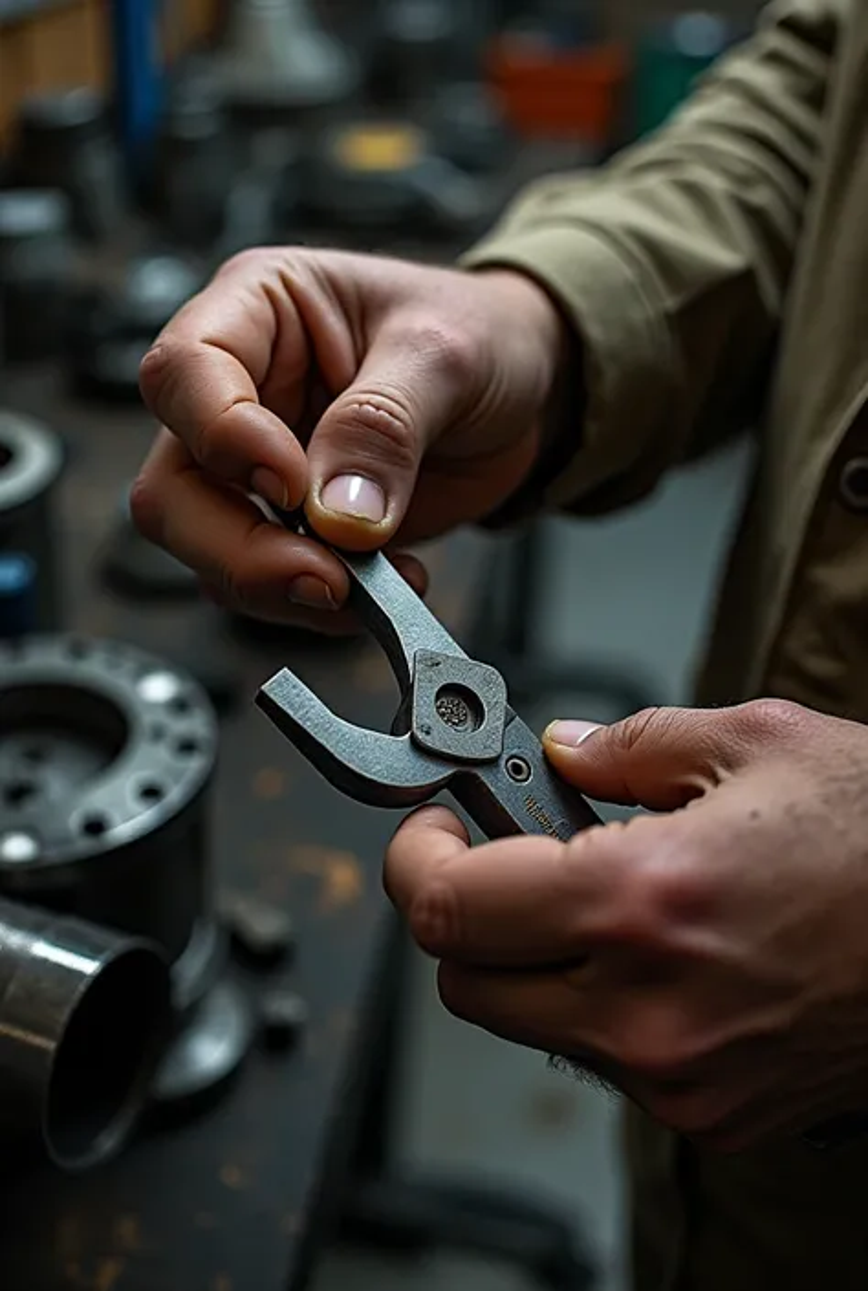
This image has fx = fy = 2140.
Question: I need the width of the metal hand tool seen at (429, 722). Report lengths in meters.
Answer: 0.05

